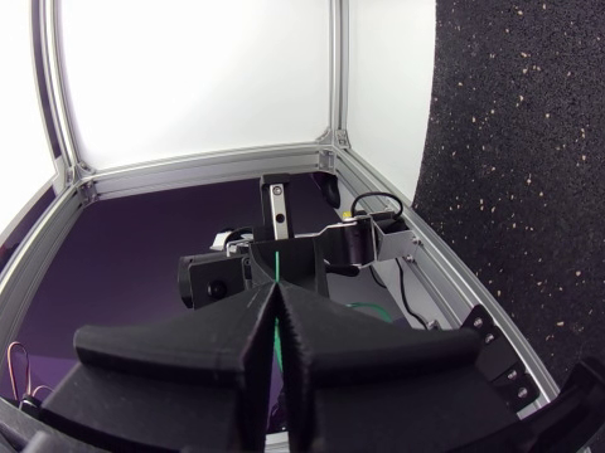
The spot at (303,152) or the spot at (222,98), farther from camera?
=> The spot at (303,152)
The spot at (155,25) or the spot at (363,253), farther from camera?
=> The spot at (155,25)
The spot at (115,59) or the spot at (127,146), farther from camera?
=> The spot at (127,146)
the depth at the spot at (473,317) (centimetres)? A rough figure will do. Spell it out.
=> Thirty-two centimetres
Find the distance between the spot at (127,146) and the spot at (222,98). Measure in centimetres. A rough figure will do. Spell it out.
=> Twenty-nine centimetres
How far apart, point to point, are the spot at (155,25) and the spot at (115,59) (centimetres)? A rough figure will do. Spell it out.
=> Thirteen centimetres
